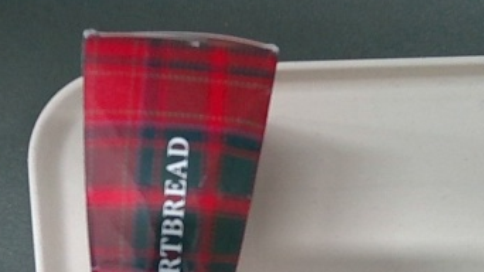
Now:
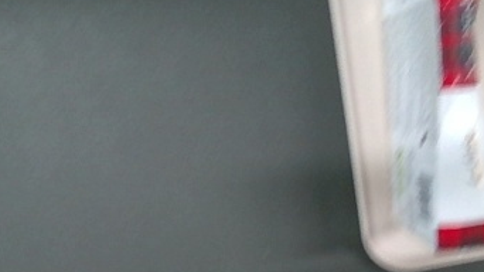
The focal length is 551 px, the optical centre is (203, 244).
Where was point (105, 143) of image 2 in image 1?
out of view
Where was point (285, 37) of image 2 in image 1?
out of view
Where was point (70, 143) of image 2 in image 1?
out of view
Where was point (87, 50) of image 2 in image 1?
out of view
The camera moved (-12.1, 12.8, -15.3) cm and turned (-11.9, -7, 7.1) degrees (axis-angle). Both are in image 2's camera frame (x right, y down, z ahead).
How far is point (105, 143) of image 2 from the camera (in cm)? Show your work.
Match in image 1: out of view, so can't triangulate
Depth: about 39.8 cm
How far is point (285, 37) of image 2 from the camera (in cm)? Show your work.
Match in image 1: out of view, so can't triangulate
Depth: about 37.7 cm
